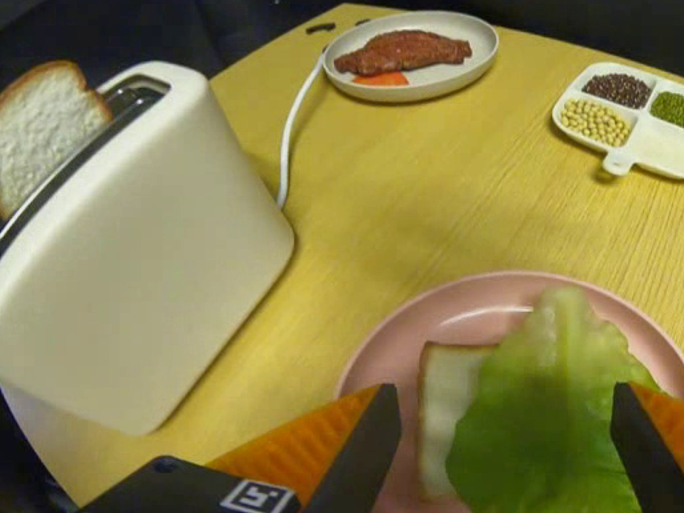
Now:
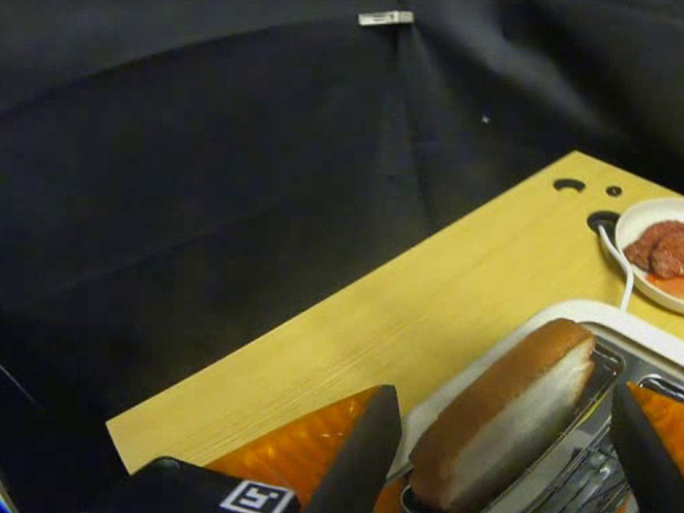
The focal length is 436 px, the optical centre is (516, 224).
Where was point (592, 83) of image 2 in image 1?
out of view
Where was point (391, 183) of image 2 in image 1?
hidden
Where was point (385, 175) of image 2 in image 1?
hidden
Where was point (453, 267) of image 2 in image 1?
hidden
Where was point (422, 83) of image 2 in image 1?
out of view
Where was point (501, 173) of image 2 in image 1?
hidden
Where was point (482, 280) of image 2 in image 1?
hidden
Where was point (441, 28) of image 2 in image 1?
out of view
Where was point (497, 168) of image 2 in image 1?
hidden
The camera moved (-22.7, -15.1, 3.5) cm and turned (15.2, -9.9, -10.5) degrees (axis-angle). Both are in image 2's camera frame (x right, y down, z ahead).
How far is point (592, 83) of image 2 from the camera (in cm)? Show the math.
Same point in image 1: out of view, so can't triangulate
Depth by eye ≈ 70.8 cm
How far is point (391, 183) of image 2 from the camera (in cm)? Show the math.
Same point in image 1: hidden, so can't triangulate
Depth by eye ≈ 92.3 cm
